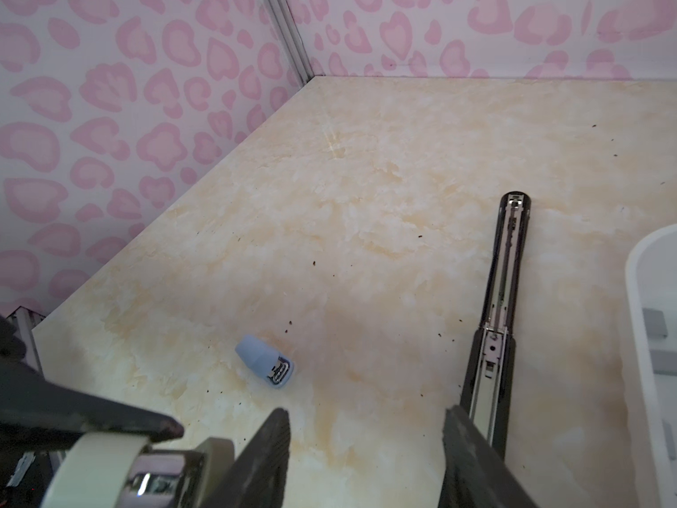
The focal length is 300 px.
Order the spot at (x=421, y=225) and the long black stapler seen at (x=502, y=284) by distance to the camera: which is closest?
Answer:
the long black stapler seen at (x=502, y=284)
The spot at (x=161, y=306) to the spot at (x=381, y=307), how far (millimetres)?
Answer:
about 312mm
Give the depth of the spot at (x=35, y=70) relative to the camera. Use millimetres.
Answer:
about 498mm
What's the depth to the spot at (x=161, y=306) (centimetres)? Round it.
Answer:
about 43cm
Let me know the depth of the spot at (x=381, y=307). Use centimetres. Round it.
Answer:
about 30cm
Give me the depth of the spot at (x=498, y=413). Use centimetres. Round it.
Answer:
about 19cm
